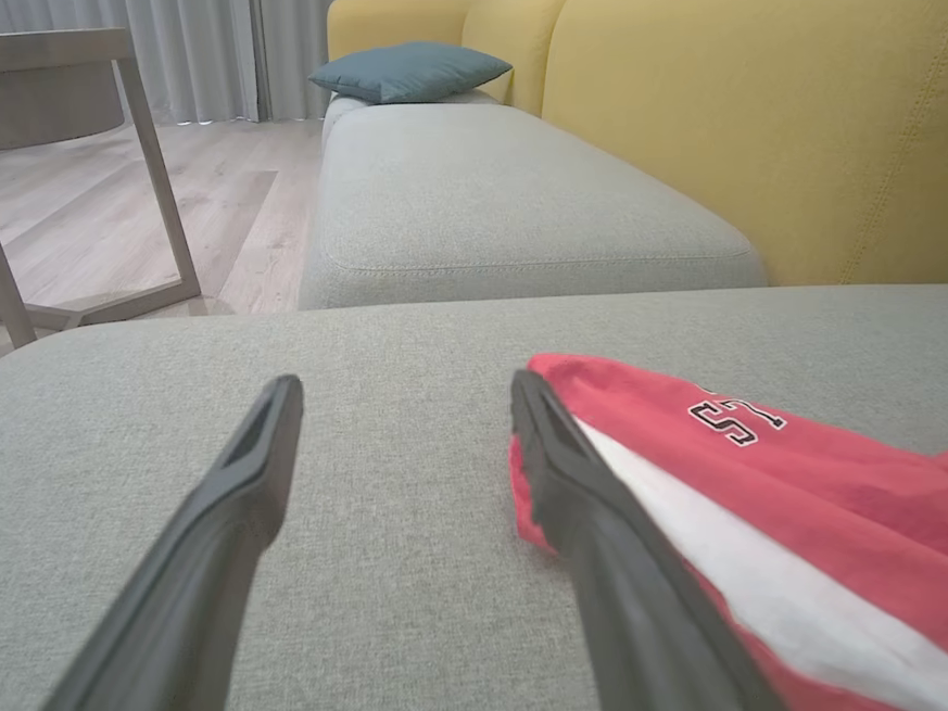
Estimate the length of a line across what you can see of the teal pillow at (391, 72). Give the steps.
True size ≈ 64.2 cm
Endpoints: (311, 75), (510, 69)
Size in pixels = √((510 − 311)² + (75 − 69)²) = 199 px
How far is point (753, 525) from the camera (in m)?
0.179
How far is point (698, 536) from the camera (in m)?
0.180
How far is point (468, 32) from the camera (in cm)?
236.3
